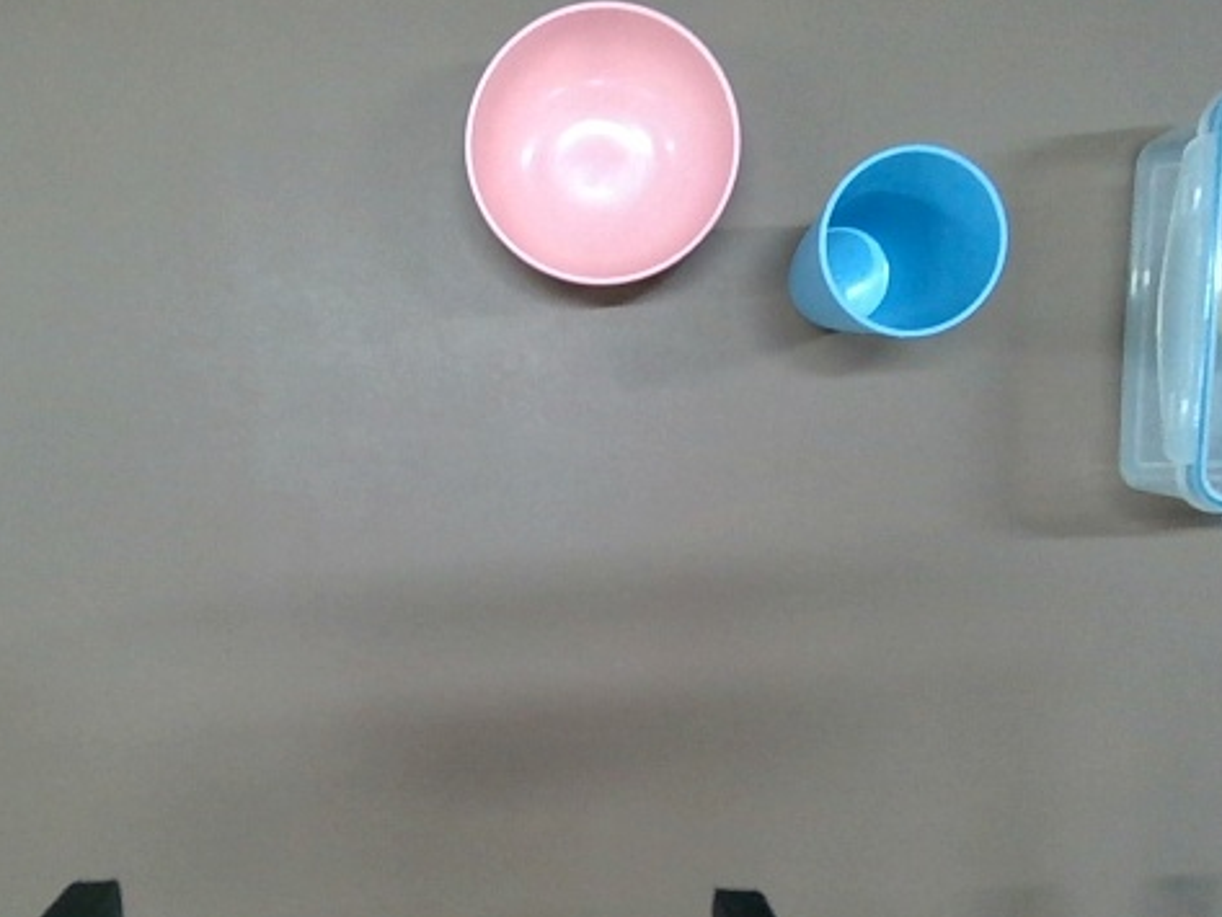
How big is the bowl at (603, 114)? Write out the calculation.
Actual size ≈ 13.5 cm
Edges: (503, 242), (702, 43)
Size in the image = √((702 − 503)² + (242 − 43)²) = 281 px
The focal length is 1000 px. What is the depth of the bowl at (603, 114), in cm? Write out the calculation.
Depth = focal length × actual size ÷ size in the image = 1000 × 13.5 ÷ 281 = 48.0 cm
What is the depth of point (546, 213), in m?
0.529
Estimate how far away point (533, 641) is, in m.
0.570
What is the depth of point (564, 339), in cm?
55.1
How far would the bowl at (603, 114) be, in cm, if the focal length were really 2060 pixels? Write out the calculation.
Depth = focal length × actual size ÷ size in the image = 2060 × 13.5 ÷ 281 = 99.0 cm
